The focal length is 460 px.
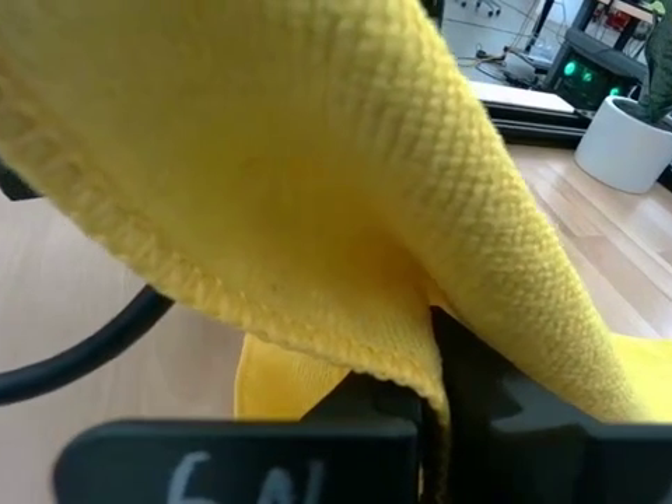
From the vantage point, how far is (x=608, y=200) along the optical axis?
1.513ft

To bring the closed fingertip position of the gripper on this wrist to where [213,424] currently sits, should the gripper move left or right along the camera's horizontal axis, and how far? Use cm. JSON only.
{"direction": "left", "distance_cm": 3.1}

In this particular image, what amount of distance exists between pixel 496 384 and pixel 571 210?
1.372 feet

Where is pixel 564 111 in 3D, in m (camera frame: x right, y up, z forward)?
(0.312, 0.192, 0.594)

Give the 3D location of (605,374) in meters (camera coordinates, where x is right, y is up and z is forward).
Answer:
(0.053, -0.024, 0.084)

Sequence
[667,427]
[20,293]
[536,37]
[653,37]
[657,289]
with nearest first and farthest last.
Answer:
1. [667,427]
2. [20,293]
3. [657,289]
4. [653,37]
5. [536,37]

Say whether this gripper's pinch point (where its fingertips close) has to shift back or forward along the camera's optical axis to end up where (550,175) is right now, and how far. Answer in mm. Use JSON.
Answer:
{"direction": "forward", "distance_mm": 367}

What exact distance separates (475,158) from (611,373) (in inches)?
2.19

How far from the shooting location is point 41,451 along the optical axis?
0.180 m

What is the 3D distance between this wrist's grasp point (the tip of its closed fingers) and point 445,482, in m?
0.039

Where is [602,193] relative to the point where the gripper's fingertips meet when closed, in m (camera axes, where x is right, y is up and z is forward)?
(0.269, 0.082, 0.362)

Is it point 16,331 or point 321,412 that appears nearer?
point 321,412

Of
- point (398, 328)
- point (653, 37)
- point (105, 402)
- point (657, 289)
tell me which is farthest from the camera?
point (653, 37)

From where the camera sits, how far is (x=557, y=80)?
330.2 centimetres

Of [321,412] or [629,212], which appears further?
[629,212]

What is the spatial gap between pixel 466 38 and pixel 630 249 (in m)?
4.125

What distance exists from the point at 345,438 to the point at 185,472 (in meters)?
0.013

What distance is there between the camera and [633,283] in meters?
0.349

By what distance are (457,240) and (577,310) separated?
2.8 centimetres

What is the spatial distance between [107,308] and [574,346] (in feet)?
0.726

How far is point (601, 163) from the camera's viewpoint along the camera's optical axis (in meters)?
0.486

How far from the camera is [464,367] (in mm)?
71

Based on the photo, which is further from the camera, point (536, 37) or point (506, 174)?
point (536, 37)

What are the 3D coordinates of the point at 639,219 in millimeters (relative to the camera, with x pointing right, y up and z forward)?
(313, 34, 442)

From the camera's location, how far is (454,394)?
70 mm

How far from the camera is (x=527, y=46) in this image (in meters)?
3.795

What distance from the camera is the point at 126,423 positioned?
39 millimetres
